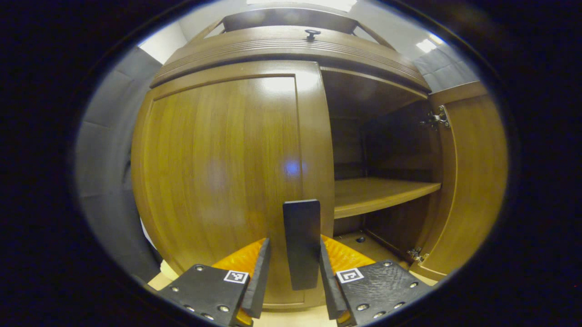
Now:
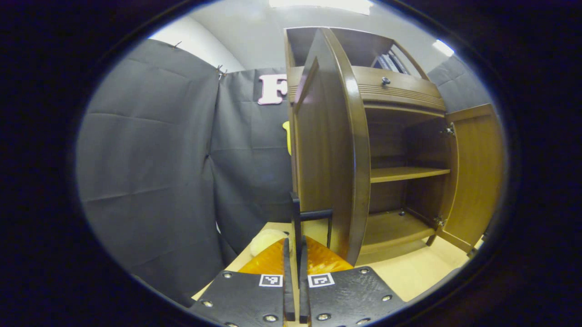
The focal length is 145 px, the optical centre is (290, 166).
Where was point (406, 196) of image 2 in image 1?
[365, 216]
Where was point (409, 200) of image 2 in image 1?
[370, 222]
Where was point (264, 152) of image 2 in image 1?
hidden
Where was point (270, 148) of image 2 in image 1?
hidden
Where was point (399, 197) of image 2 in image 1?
[354, 218]
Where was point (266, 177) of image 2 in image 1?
hidden
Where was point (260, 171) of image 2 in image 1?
hidden
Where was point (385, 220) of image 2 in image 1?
hidden
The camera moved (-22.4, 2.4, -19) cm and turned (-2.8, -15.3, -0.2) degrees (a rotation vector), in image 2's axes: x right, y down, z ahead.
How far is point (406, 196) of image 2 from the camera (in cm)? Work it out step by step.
In image 1: (365, 216)
Lens distortion: too large to triangulate
Depth by eye ≈ 64.0 cm
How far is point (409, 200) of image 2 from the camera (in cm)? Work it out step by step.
In image 1: (370, 222)
Lens distortion: too large to triangulate
Depth by eye ≈ 60.2 cm
